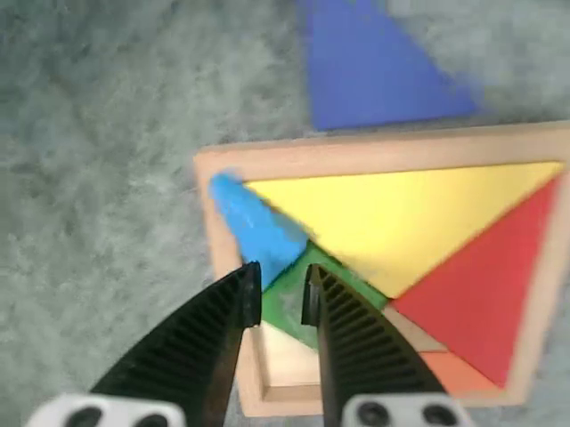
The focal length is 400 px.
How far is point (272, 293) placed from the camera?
0.479 ft

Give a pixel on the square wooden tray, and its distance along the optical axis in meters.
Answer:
(356, 149), 0.119 meters

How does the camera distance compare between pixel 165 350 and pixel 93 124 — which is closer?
pixel 165 350

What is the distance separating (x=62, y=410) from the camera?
70mm

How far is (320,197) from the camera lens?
0.127 m

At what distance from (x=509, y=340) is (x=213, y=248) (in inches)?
4.56

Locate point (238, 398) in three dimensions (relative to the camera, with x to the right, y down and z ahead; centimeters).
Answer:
(-2.5, 8.3, 18.2)

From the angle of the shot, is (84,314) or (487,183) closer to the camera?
(487,183)

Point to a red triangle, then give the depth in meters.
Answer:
[481, 294], 0.143 meters

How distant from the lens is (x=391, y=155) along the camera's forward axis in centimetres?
12.0

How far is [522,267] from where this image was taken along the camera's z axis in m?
0.137

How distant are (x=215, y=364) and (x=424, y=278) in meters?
0.083

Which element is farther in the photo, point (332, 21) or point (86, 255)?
point (86, 255)

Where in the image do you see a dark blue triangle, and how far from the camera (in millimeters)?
[374, 72], 108 millimeters

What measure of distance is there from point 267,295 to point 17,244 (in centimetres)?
9.2

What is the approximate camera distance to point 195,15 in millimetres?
111

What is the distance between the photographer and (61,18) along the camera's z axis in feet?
0.366

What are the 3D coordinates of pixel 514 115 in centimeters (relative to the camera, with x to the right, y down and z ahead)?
(6.7, -3.0, 12.3)

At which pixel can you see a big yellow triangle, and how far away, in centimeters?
(392, 223), 13.1 centimeters

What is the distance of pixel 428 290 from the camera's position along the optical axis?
0.466 ft

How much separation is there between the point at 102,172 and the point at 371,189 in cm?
8.8
